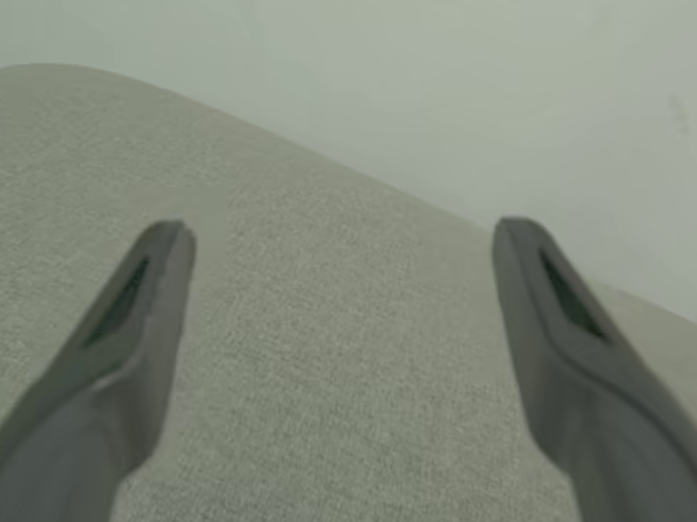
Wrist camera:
(1) Tell me the distance between the point at (645, 309) and the point at (382, 109). Measure in metres.
Solution: ~0.333m
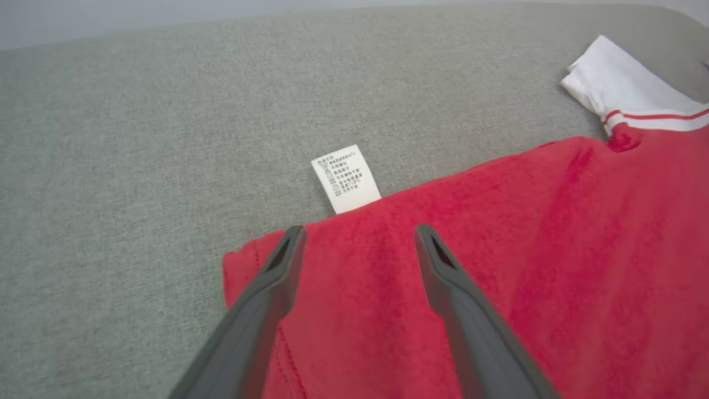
(2) Tell me the distance between the point at (68, 267) and the point at (539, 263). Measure in metres.
Solution: ~0.227m
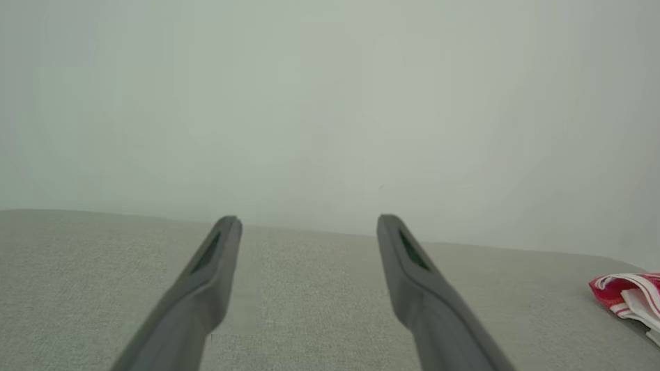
(3) Tell me the distance between the point at (541, 275) and the point at (34, 55). Measure in metres.
Solution: ~0.779m
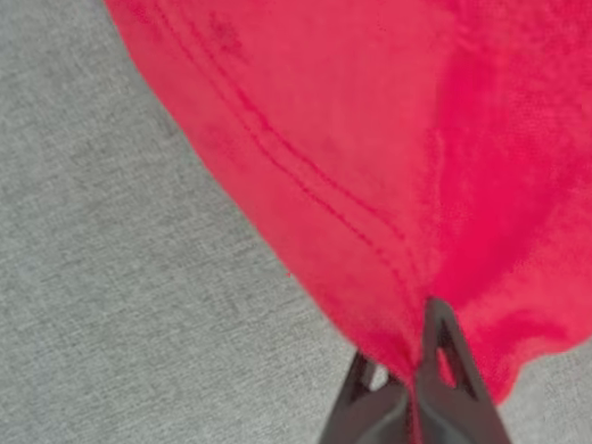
(4) Tell me the distance between the point at (552, 327) and the point at (196, 257). Measure in metres.
Solution: ~0.109m
